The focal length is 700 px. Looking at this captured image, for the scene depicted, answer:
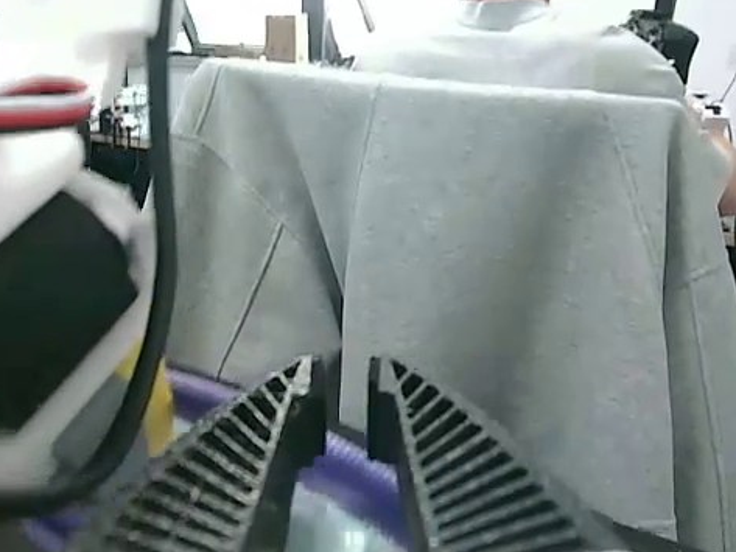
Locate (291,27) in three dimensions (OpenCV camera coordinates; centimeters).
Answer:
(-25.0, -81.7, 229.4)

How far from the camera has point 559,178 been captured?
21.72 inches

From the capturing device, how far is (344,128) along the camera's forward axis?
60.9 centimetres

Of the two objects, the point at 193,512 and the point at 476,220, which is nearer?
the point at 193,512

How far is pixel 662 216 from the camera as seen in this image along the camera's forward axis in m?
0.540

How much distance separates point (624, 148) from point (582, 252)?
8.6 centimetres

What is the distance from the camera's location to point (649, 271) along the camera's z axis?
54.5cm

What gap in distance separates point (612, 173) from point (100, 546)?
0.517 metres

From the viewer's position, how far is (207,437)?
0.107 m

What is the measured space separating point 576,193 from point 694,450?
0.234 meters

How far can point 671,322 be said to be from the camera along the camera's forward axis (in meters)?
0.565

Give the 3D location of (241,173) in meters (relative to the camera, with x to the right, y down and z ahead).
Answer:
(-0.114, -0.093, 0.639)

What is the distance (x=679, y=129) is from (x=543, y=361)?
212mm

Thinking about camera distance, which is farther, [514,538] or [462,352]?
[462,352]

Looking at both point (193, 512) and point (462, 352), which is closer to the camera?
point (193, 512)

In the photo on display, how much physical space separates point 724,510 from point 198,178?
21.04 inches

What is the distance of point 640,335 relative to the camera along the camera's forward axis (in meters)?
0.555

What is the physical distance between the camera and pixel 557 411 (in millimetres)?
592

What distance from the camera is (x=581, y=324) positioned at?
1.866ft

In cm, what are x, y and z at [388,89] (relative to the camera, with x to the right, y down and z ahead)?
(1.7, -15.6, 58.4)

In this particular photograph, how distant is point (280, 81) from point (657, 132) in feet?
1.038
